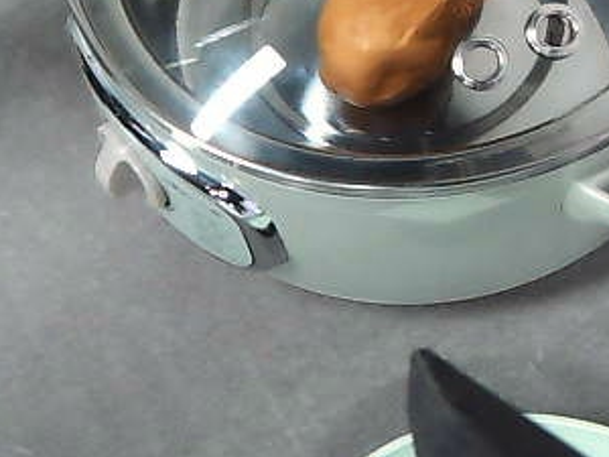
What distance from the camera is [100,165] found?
0.330 metres

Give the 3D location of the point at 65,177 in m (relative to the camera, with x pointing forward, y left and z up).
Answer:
(0.435, 0.115, 0.024)

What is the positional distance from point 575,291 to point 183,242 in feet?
0.548

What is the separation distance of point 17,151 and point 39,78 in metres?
0.041

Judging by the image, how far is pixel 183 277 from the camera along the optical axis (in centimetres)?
41.3

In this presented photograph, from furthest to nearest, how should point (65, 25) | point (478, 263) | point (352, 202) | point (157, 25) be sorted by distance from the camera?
point (65, 25), point (157, 25), point (478, 263), point (352, 202)

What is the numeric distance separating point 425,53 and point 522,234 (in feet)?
0.249

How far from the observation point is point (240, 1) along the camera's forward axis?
16.28 inches

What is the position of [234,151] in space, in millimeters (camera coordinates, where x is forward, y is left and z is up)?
(284, 22, 24)

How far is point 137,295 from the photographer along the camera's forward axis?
41.2cm

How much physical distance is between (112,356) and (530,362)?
0.574ft

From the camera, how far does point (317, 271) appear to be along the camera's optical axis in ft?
1.119

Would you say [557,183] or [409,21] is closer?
[557,183]

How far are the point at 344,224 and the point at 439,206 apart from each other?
1.24 inches

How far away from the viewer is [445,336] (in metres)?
0.394

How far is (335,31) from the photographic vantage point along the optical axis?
340 millimetres

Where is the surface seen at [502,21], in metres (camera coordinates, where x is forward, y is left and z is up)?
(0.400, -0.084, 0.089)

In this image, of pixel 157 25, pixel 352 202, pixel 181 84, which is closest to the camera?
pixel 352 202

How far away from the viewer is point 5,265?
1.388 ft

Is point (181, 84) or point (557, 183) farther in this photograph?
point (181, 84)

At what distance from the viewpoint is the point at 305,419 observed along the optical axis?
15.30 inches

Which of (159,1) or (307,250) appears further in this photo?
(159,1)

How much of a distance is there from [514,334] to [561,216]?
10.4cm
